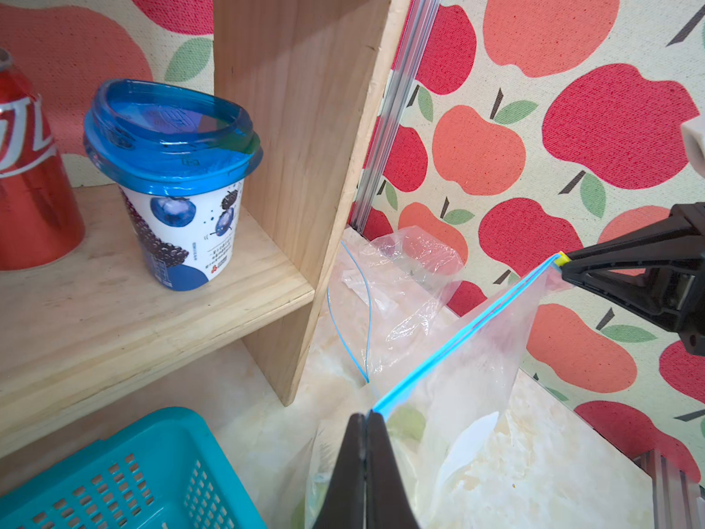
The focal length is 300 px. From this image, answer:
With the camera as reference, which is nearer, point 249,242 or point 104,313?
point 104,313

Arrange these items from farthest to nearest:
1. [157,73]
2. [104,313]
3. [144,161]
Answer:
[157,73] → [104,313] → [144,161]

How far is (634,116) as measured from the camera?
1.281ft

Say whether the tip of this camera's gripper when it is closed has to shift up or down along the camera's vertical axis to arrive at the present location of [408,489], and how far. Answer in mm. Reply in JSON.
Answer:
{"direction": "down", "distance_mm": 103}

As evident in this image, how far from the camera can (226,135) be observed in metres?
0.18

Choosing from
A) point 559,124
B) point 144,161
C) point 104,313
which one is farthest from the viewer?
point 559,124

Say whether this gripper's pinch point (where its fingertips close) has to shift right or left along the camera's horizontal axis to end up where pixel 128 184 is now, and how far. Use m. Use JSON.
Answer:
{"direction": "left", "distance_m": 0.118}

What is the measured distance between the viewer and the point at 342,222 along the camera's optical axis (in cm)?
22.7

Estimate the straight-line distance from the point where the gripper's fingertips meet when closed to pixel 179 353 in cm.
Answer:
15.3

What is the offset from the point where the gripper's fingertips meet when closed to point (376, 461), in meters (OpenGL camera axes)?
(0.002, 0.004, 0.023)

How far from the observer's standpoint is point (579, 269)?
20.8 cm

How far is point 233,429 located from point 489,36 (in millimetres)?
674

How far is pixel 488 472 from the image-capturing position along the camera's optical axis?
0.41 metres

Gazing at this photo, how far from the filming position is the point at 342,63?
17.5 centimetres

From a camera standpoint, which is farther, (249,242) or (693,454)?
(693,454)

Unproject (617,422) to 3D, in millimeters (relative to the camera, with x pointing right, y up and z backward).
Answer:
(494, -275, -531)

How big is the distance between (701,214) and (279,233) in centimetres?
31.6

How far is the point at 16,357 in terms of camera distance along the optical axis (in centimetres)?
17.1

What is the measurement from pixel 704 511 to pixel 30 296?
0.87 metres

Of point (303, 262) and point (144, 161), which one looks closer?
point (144, 161)

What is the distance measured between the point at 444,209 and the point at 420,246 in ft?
0.30

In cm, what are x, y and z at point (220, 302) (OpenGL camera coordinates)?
(-10.0, -2.7, -23.0)

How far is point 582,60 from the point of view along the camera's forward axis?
16.18 inches

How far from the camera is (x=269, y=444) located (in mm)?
366

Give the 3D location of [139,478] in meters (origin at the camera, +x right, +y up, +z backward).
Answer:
(-0.185, -0.174, -0.268)

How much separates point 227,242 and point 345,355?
0.994ft

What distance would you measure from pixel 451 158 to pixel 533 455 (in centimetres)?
50.3
